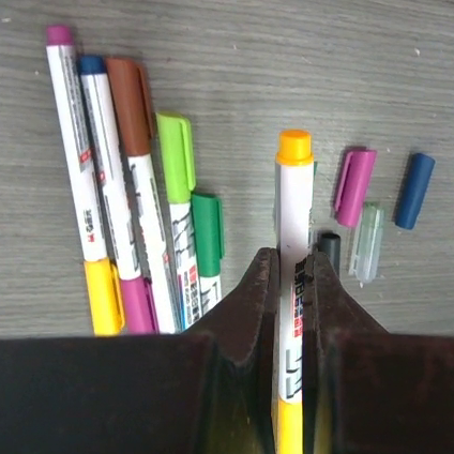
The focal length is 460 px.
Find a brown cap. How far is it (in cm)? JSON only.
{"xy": [127, 75], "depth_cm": 19.2}
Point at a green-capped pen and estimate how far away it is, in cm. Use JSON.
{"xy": [207, 203], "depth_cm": 21.5}
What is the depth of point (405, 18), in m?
0.23
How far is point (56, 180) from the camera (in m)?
0.20
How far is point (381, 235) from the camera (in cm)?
26.2
